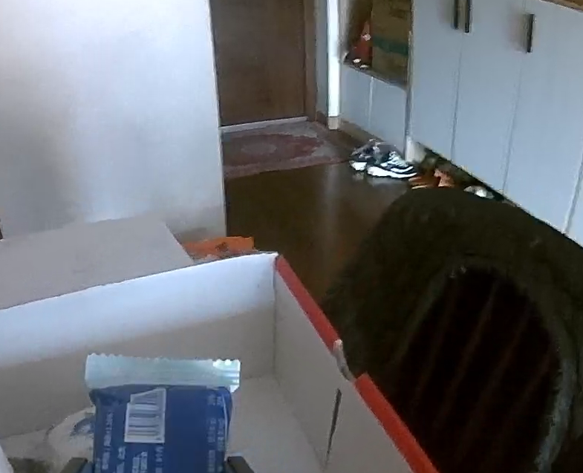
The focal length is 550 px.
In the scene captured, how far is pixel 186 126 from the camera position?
1346 millimetres

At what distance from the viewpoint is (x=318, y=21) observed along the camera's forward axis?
3.003 meters

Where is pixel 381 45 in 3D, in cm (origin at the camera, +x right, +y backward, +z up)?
(48.9, -268.9, 97.0)

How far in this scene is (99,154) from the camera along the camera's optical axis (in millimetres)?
1273

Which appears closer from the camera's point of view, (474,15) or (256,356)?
(256,356)

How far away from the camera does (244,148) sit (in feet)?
9.588

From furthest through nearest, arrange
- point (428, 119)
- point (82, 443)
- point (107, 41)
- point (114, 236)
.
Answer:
point (428, 119)
point (107, 41)
point (114, 236)
point (82, 443)

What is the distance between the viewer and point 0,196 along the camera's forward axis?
1196 millimetres

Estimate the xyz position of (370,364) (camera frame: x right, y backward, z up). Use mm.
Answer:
(102, -677, -155)

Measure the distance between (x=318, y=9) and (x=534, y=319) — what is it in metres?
2.818

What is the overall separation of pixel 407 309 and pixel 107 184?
2.977 ft

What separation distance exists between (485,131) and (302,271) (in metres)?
0.976

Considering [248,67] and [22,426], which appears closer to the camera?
[22,426]

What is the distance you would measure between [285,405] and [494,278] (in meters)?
0.288

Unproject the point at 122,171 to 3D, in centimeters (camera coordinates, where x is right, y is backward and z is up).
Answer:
(-40.7, -132.2, 16.7)

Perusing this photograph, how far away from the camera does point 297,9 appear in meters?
3.023

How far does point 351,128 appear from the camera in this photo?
313.2 centimetres

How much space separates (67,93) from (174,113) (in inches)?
10.49

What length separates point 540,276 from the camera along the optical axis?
53.1 centimetres

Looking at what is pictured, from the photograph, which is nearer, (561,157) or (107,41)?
(107,41)

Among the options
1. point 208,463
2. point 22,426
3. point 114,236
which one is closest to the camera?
point 208,463

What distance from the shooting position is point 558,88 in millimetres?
1764

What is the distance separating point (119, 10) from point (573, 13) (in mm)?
1442
